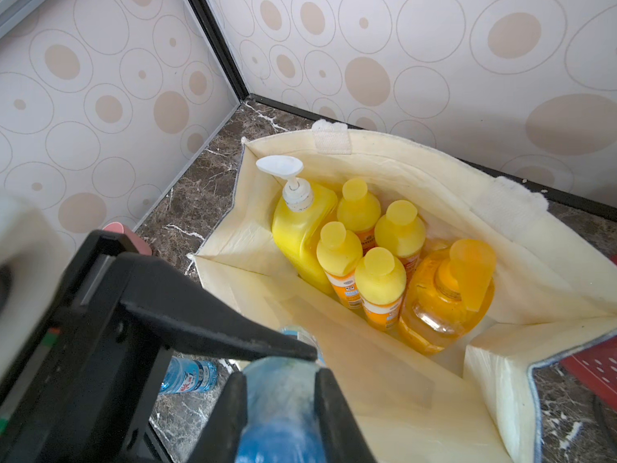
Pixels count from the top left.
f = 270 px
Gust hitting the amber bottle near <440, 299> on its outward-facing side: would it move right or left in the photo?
left
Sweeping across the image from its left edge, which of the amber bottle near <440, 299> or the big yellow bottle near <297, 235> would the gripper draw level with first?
the big yellow bottle
